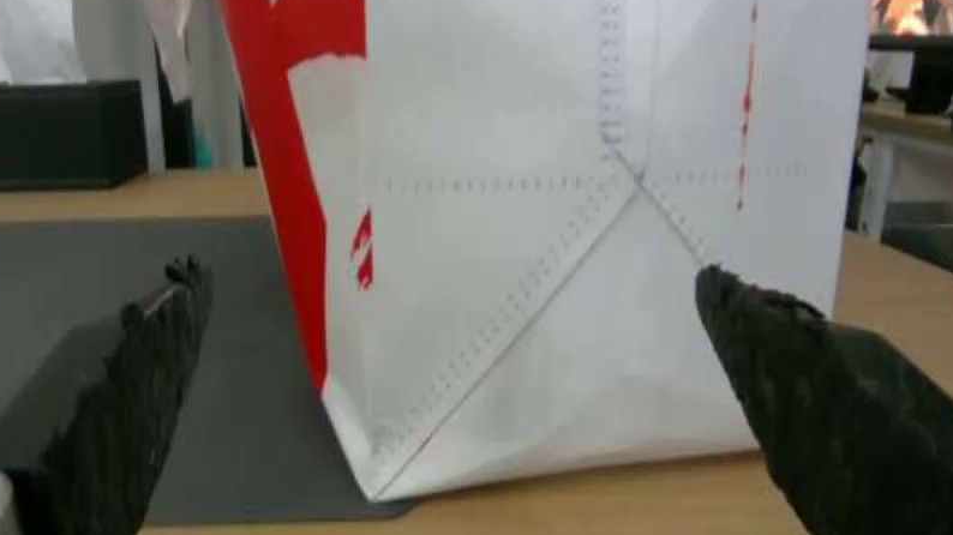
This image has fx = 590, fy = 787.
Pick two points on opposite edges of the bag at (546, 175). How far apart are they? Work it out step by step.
Actual size ≈ 22.4 cm
Edges: (263, 175), (847, 175)
Apparent size = 847 − 263 = 584 px
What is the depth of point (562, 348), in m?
0.213
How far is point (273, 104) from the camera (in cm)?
22.2
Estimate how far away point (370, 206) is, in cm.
20.4
